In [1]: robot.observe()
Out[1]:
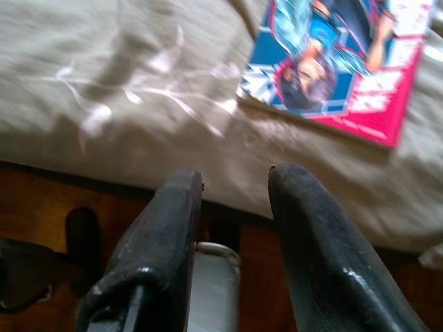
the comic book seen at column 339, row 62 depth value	25.2 centimetres
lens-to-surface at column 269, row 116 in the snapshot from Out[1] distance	24.8 centimetres
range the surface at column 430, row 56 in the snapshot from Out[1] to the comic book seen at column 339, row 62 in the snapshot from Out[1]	8.9 centimetres
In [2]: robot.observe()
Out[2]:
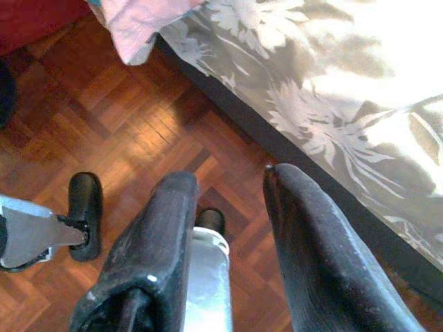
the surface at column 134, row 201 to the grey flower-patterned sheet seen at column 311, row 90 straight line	52.4 centimetres
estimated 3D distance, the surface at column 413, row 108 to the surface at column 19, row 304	86.7 centimetres
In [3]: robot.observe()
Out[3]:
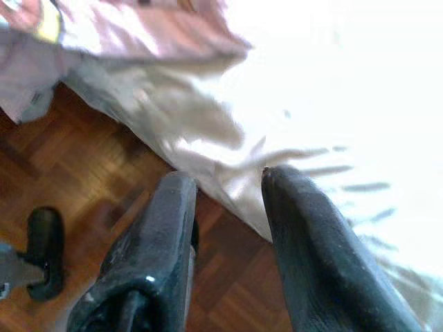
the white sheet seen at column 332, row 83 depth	27.2 centimetres
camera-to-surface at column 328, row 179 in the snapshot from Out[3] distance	27.6 centimetres
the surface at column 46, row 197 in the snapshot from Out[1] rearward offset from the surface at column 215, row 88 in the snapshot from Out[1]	46.3 centimetres
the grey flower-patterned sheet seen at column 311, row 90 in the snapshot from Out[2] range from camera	27.3 centimetres
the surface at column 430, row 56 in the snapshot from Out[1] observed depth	25.8 centimetres
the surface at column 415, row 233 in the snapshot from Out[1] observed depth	27.9 centimetres
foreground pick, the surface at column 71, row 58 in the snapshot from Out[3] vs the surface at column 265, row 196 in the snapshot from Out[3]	The surface at column 265, row 196 in the snapshot from Out[3]
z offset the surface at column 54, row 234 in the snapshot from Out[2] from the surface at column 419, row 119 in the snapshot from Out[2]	23.0 centimetres
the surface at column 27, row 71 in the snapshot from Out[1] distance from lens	24.8 centimetres
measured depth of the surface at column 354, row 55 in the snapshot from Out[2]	23.7 centimetres
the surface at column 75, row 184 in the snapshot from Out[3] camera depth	68.6 centimetres
